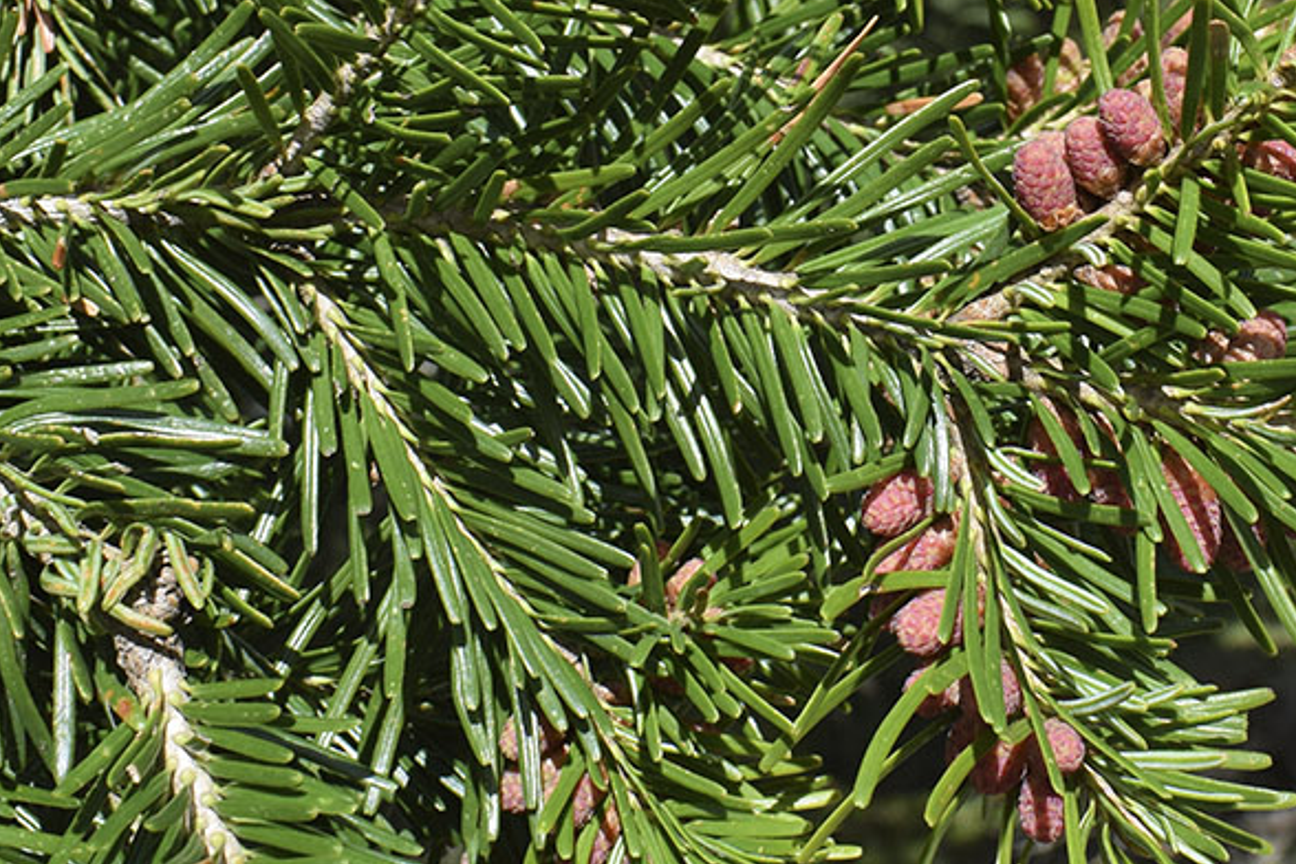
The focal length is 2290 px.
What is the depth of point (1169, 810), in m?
0.384
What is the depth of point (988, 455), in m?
0.385
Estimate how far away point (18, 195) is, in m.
0.371
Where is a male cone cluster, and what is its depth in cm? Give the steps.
Position in the image: (959, 697)
Edges: (878, 486), (1056, 840)
Size in the image = √((1056 - 878)² + (840 - 486)²) = 396 px
True size ≈ 6.6 cm
Distance from the camera = focal length × true size / size in the image = 2290 × 6.6 / 396 = 38.2 cm
